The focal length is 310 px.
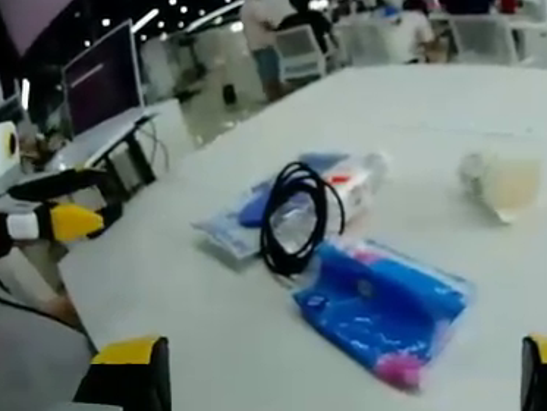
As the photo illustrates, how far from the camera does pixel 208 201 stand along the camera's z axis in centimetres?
49.9

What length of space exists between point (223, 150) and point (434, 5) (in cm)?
292.9

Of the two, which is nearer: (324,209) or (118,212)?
(324,209)

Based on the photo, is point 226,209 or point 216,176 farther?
point 216,176

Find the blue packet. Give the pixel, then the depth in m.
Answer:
(380,304), 0.216 m

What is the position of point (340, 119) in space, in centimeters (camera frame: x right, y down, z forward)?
(13.8, -18.2, 63.0)

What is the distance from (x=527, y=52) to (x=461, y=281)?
2.784m

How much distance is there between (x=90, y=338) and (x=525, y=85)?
0.990 m

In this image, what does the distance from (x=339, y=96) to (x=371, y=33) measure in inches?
81.93

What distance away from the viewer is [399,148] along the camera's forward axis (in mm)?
443

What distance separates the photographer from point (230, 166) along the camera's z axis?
0.596 metres

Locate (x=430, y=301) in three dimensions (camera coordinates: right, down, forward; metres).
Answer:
(0.104, 0.066, 0.184)

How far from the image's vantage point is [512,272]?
0.201 m

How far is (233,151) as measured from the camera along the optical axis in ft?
2.160

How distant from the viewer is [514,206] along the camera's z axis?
0.831 feet

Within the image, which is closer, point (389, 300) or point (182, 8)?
point (389, 300)

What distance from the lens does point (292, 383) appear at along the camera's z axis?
0.669 ft

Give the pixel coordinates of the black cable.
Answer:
(292, 216)

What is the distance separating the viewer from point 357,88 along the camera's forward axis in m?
0.820
